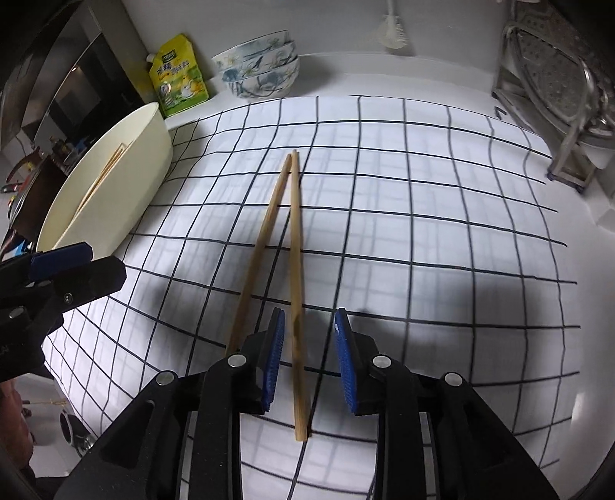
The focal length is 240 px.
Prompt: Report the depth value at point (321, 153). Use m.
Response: ~0.213 meters.

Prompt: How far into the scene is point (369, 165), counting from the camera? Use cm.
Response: ~19.6 centimeters.

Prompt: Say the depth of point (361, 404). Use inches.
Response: ~2.6 inches.

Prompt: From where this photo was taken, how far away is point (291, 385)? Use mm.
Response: ~131 millimeters.

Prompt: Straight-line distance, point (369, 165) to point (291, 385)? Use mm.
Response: ~187 millimeters.

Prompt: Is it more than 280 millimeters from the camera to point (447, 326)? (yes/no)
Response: No.

